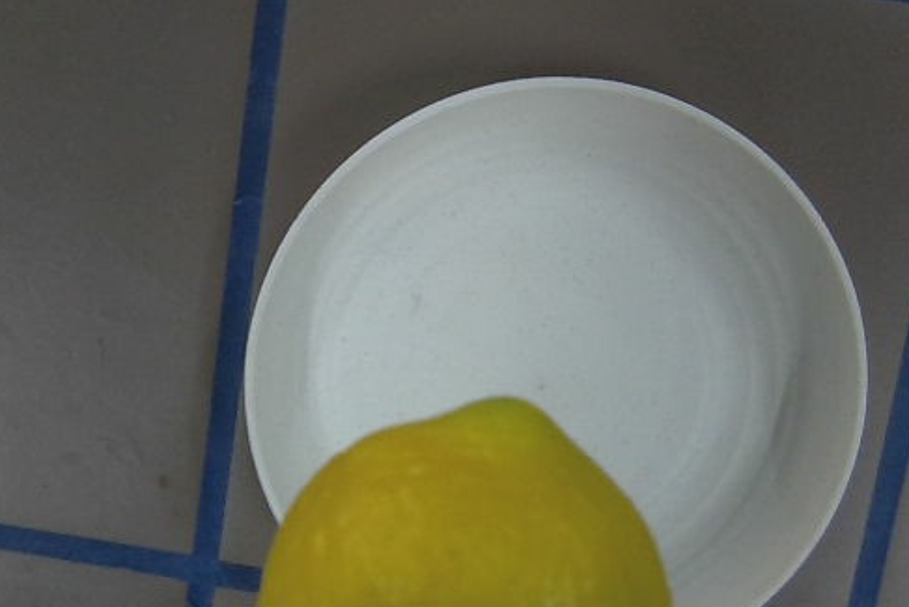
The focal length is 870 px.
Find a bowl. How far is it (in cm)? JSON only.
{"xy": [575, 247], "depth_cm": 29.4}
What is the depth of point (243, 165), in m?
0.299
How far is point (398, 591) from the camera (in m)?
0.136
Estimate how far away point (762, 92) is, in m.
0.289
